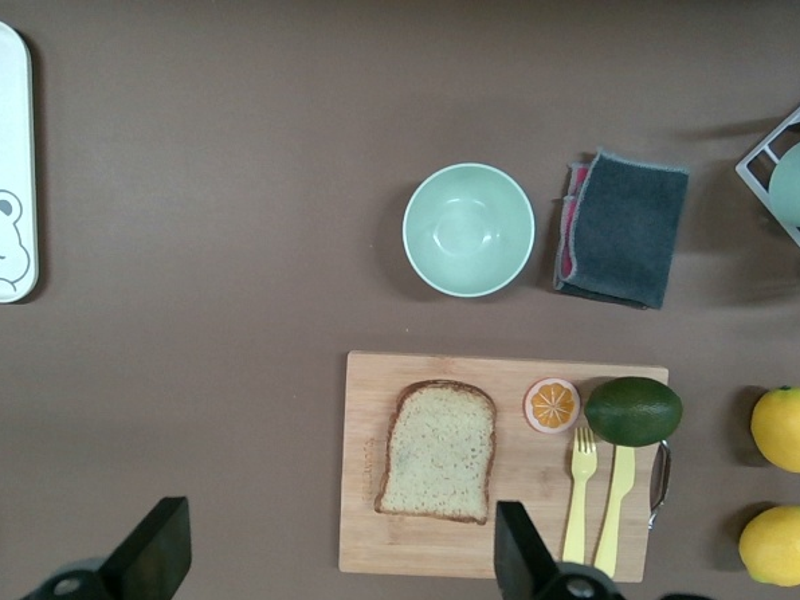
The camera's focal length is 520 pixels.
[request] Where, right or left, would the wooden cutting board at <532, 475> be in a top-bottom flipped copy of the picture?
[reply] right
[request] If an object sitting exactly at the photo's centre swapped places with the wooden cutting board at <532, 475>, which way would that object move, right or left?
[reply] right
